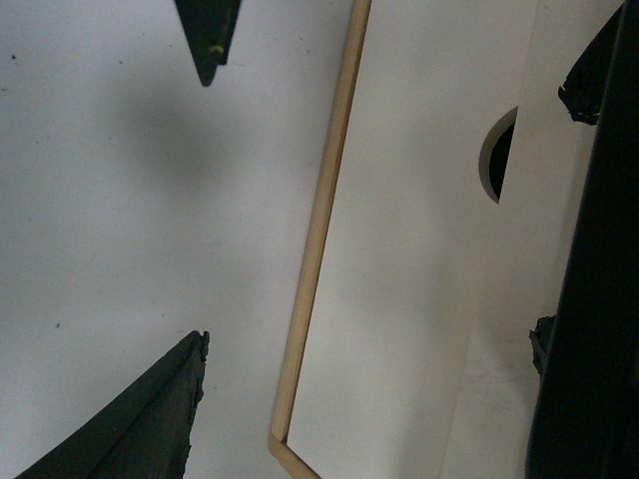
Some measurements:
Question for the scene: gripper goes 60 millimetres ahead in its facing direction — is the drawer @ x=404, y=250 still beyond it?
Yes
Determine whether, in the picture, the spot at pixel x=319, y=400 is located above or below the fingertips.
Below
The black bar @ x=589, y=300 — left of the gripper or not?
No
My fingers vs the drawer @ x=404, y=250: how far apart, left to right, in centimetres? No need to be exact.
3 centimetres right
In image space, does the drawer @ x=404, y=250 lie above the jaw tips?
Yes
